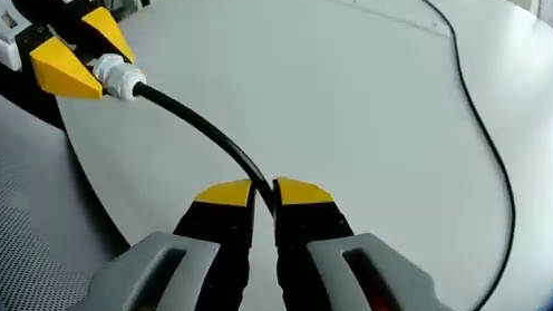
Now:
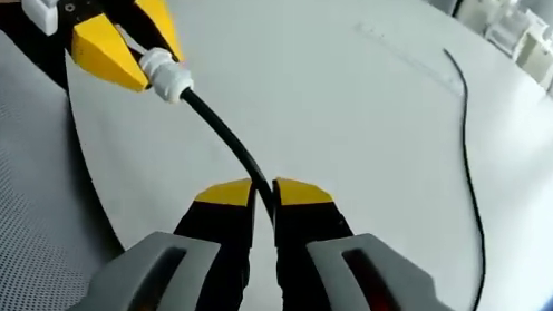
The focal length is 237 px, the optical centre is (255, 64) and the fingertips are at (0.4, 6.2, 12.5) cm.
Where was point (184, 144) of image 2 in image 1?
[177, 148]
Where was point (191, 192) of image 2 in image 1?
[193, 192]
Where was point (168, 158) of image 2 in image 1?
[165, 165]
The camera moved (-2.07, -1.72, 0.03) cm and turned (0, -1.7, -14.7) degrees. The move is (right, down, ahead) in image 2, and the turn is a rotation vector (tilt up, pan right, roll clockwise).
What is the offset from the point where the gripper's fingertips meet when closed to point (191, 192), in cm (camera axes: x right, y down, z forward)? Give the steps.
Same point in image 1: (193, 192)
Lens distortion: too large to triangulate
Depth by eye: about 21.2 cm
Right of the camera: about -6.7 cm
Down from the camera: about 13.1 cm
Offset = (right, down, depth) - fingertips = (-6.7, 13.1, 21.2) - (0.4, 6.2, 12.5) = (-7.1, 6.9, 8.7) cm
Would the fingertips close on that exact spot? no
